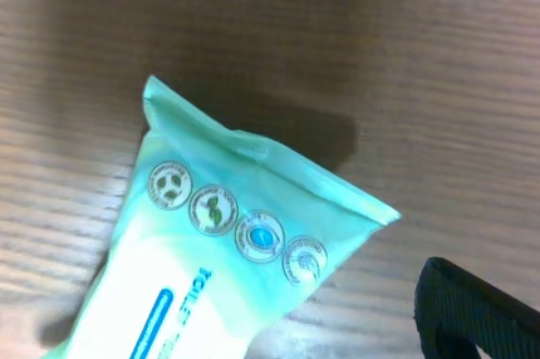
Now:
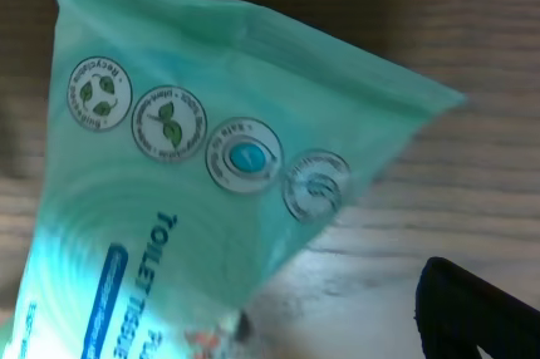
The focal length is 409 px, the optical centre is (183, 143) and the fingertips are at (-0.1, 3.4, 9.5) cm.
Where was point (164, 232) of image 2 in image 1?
[202, 282]
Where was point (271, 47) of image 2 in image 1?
[279, 168]
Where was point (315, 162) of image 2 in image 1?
[305, 245]
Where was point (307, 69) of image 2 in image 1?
[300, 185]
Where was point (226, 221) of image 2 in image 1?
[245, 278]
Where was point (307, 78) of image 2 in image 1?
[300, 190]
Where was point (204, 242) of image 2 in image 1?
[229, 292]
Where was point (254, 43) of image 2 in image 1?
[270, 164]
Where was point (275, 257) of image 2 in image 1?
[275, 308]
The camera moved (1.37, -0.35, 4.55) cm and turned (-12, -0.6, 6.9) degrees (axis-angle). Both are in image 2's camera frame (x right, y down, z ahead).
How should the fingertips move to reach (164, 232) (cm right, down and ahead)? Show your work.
Same point in image 1: (202, 282)
Lens distortion: small
Corrected for the turn = (202, 282) rotated by (12, 0.6, -6.9) degrees = (216, 188)
Disparity in x = 216 - 164 = 52 px
Pixels from centre = 216 - 183 = 33 px
Depth = (focal length * move right - pixels from centre * move ahead) / disparity = (409 * 1.37 - 33 * 4.55) / 52 = (560.33 - 150.15) / 52 = 410.18 / 52 = 7.9 cm
Right of the camera = (x - centre x) * depth / focal length = (164 - 183) * 7.9 / 409 = -0.4 cm
Down from the camera = (y - centre y) * depth / focal length = (232 - 143) * 7.9 / 409 = 1.7 cm
From the fingertips = (right, down, depth) - fingertips = (-0.4, 1.7, 7.9) - (-0.1, 3.4, 9.5) = (-0.3, -1.7, -1.6) cm
Is that point where the fingertips would close? no
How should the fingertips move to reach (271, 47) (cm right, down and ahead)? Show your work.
Same point in image 1: (279, 168)
Lens distortion: small
Corrected for the turn = (279, 168) rotated by (12, 0.6, -6.9) degrees = (282, 70)
Disparity in y = 70 - 47 = 23 px
Pixels from centre = 70 - 143 = -73 px
Depth = (focal length * move down - pixels from centre * move ahead) / disparity = (409 * (-0.35) - (-73) * 4.55) / 23 = (-143.15 - (-332.15)) / 23 = 189 / 23 = 8.2 cm
Right of the camera = (x - centre x) * depth / focal length = (271 - 183) * 8.2 / 409 = 1.8 cm
Down from the camera = (y - centre y) * depth / focal length = (47 - 143) * 8.2 / 409 = -1.9 cm
From the fingertips = (right, down, depth) - fingertips = (1.8, -1.9, 8.2) - (-0.1, 3.4, 9.5) = (1.9, -5.3, -1.3) cm
Is that point where the fingertips would close? no
